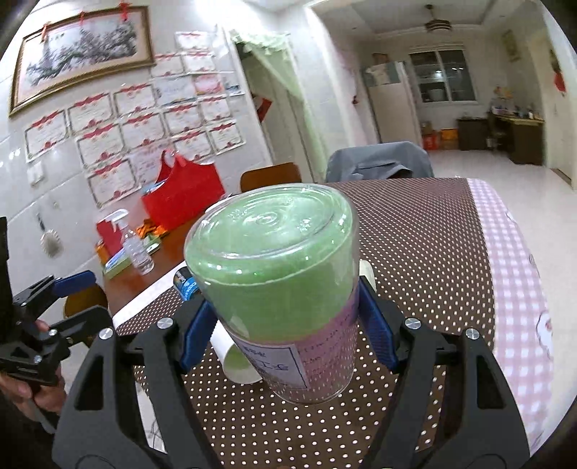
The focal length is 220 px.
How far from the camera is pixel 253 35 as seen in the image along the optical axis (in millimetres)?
1451

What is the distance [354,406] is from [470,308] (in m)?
0.183

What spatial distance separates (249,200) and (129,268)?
32.32 inches

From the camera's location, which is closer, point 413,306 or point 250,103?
point 413,306

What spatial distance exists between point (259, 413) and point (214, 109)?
61.50 inches

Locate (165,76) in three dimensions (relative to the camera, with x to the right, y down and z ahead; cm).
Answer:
(-75.2, -89.7, 97.1)

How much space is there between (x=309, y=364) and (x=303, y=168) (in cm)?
253.9

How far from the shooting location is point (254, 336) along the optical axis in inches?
2.82

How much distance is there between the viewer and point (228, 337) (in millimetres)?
211

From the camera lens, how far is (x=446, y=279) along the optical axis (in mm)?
255

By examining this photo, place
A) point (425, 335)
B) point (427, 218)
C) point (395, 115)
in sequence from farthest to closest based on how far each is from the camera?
point (395, 115) → point (427, 218) → point (425, 335)

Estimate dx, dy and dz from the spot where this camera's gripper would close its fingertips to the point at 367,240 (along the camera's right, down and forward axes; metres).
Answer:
(0.152, -0.005, 0.288)

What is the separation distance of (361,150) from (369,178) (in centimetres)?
15.0

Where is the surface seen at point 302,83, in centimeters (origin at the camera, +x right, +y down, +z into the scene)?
(14.7, -153.8, 207.9)

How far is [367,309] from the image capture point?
88 mm

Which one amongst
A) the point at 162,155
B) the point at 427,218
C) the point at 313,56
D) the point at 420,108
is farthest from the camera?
the point at 420,108

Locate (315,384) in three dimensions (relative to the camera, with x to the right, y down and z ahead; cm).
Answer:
(1.4, 8.3, 9.2)

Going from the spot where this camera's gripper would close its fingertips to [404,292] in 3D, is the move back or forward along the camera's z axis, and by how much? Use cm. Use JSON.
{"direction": "forward", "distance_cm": 14.0}

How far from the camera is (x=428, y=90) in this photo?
3.182 meters

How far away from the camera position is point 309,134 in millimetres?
2287

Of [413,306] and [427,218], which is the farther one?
[427,218]

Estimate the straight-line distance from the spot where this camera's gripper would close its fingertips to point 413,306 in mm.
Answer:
209

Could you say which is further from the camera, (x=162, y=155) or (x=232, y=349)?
(x=162, y=155)

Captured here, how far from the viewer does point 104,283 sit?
599mm

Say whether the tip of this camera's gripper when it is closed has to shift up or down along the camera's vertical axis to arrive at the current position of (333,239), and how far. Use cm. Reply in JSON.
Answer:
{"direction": "up", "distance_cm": 3.2}

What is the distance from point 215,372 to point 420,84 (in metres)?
5.010

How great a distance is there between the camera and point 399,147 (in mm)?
844
